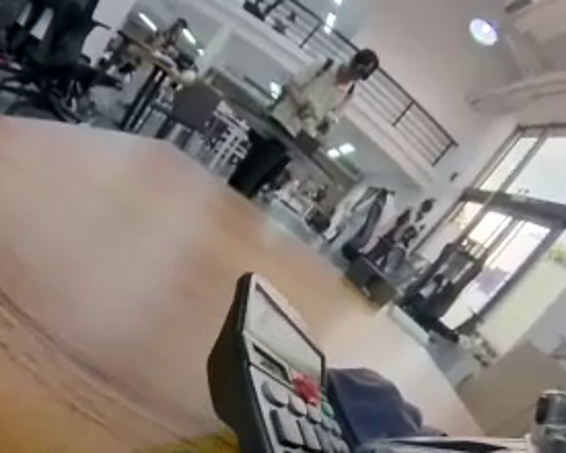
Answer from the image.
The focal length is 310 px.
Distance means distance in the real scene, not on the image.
Going straight from point [268, 36] to point [116, 291] covers 6859 mm.
The camera is separated from point [422, 363] by 704 mm.
Of point [122, 165] and point [305, 13], the more remote from the camera is point [305, 13].
The actual distance between point [422, 363] and point [416, 122] is close to 6530 mm.
By my estimate, point [116, 291] is 196 mm from the camera.
The picture puts point [50, 167] at a depth of 285 mm.
